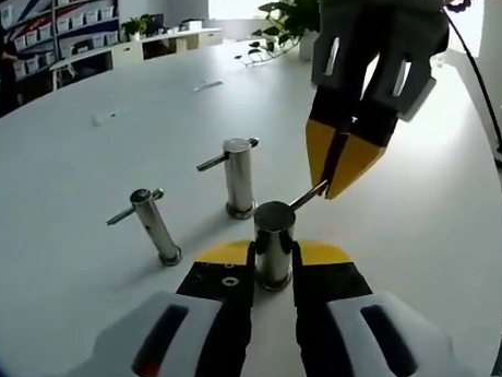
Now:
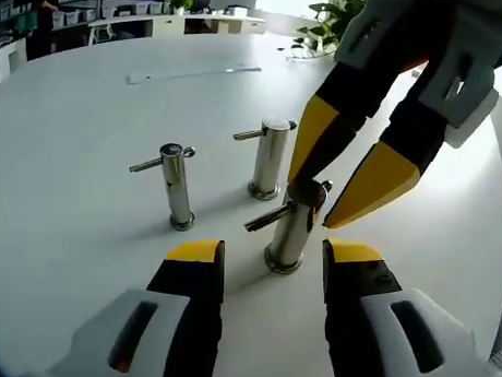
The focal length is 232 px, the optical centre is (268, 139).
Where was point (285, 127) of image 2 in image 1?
[246, 147]
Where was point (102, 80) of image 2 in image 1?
[70, 126]
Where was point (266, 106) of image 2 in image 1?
[233, 121]
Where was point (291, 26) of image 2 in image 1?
[246, 30]
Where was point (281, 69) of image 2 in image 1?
[242, 78]
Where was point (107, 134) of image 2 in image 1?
[84, 183]
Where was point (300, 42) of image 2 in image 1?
[256, 45]
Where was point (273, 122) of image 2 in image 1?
[234, 144]
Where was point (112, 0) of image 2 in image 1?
[69, 38]
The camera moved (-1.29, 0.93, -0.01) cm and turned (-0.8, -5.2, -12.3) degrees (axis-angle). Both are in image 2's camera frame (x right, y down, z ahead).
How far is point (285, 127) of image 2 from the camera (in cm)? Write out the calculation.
In image 1: (246, 147)
Lens distortion: small
With the camera's turn undone = (246, 147) rotated by (0.8, 5.2, 12.3) degrees = (266, 141)
Parallax in x = 266 - 285 = -19 px
Pixels from centre = 266 - 268 = -2 px
Depth = (focal length * move right - pixels from centre * move ahead) / parallax = (232 * (-1.29) - (-2) * (-0.01)) / (-19) = (-299.28 - 0.02) / (-19) = -299.3 / (-19) = 15.8 cm
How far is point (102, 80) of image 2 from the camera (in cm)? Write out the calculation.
In image 1: (70, 126)
Lens distortion: too large to triangulate
Depth by eye ~ 35.9 cm
